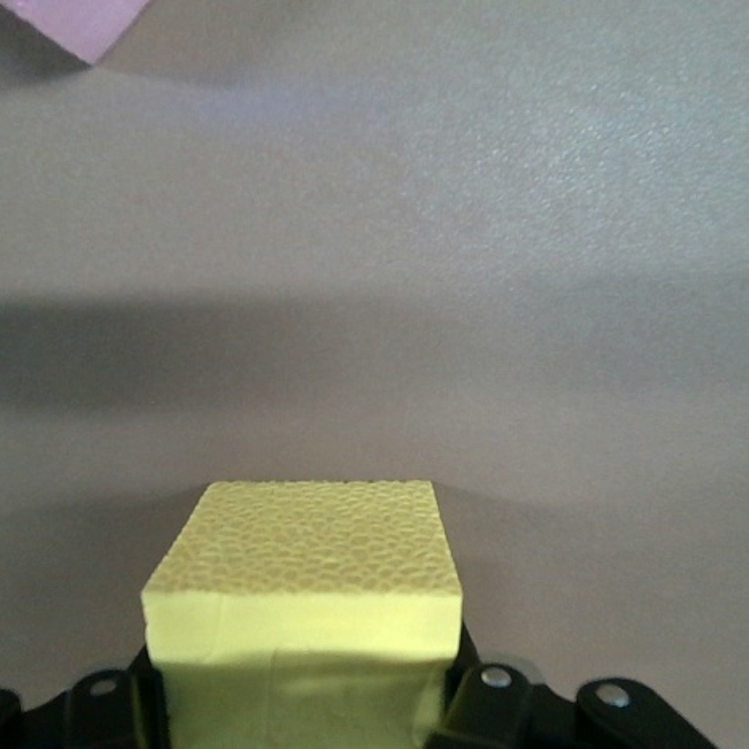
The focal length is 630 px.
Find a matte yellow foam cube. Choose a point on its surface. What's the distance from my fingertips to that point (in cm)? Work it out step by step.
Where the fingertips would meet: at (317, 616), depth ~ 16.4 cm
Matte yellow foam cube: at (302, 603), depth ~ 11.1 cm
Forward = object depth - fingertip depth = 11.1 - 16.4 = -5.3 cm
Right of the fingertips ~ 0.1 cm
Down from the fingertips ~ -2.2 cm
Distance = sqrt(forward**2 + right**2 + down**2) = sqrt((-5.3)**2 + 0.1**2 + (-2.2)**2) = 5.7 cm
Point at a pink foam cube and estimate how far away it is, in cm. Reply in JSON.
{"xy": [84, 28], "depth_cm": 13.1}
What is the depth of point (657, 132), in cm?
15.0
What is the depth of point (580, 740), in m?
0.10
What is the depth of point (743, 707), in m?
0.19
